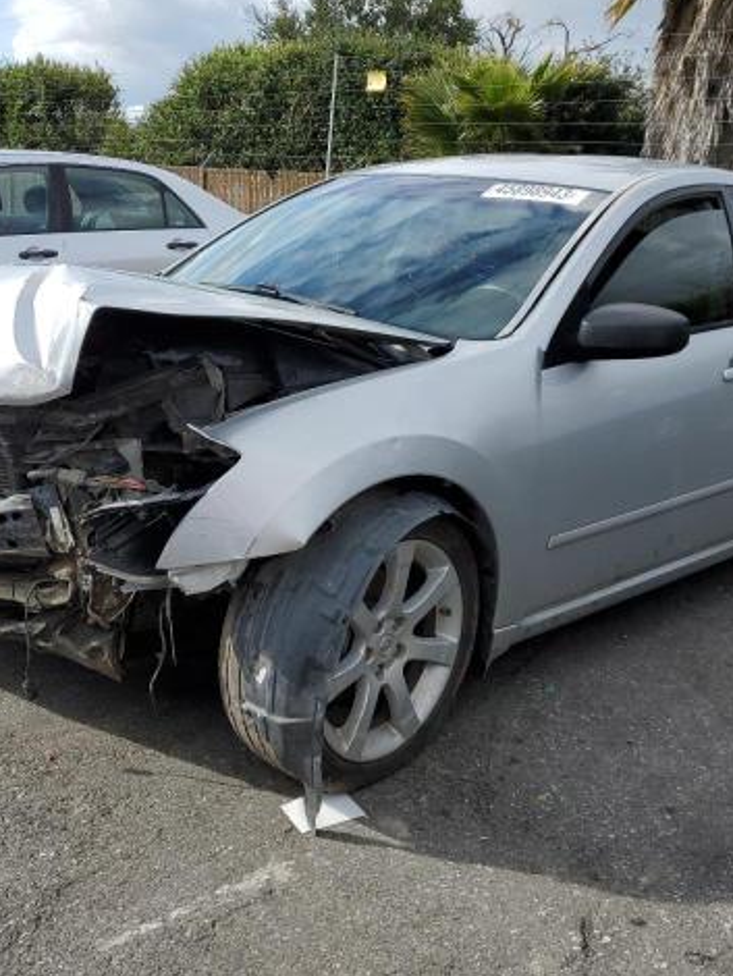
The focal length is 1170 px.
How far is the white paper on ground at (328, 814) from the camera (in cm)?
299.6
